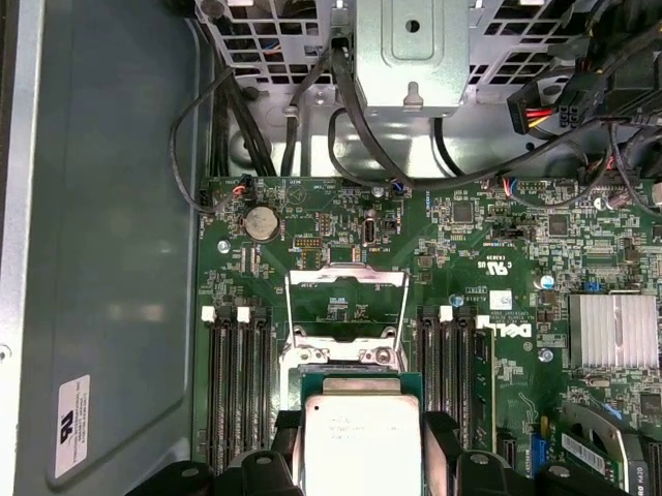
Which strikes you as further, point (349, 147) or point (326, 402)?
point (349, 147)

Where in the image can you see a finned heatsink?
(610,331)

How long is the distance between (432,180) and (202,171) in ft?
0.471

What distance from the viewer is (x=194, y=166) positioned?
0.251 m

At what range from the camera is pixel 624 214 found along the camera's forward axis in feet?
0.812

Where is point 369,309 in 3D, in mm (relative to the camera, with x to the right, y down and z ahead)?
(24, 33, 248)

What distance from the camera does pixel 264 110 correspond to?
276mm

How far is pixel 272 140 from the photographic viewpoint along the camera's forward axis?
0.275m

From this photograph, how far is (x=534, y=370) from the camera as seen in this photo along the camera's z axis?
24.3cm

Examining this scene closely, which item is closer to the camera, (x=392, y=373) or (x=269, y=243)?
(x=392, y=373)

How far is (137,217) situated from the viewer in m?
0.183

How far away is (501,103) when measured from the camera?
0.269m

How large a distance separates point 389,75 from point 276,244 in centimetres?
12.0

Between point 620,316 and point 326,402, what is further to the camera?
point 620,316

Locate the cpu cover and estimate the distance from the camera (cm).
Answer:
(347, 308), 24.8 cm

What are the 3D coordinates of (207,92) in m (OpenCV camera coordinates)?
(-0.071, -0.094, 0.236)

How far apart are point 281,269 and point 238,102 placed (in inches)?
4.40

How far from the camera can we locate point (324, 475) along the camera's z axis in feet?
0.479

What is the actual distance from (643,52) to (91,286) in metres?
0.247
